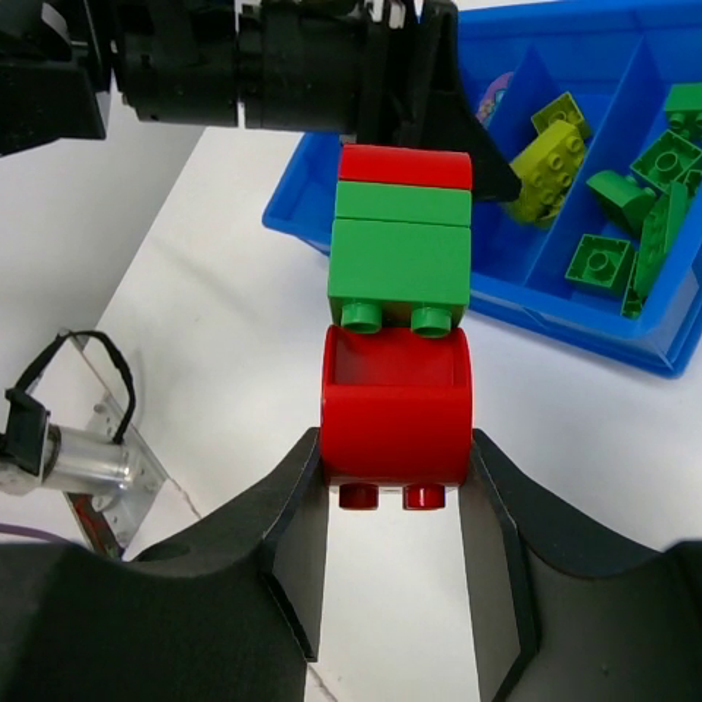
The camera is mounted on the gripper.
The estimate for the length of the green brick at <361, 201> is 1.2 inches.
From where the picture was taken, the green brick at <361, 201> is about 5.2 inches away.
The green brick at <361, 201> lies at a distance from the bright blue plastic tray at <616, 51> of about 12.7 inches.
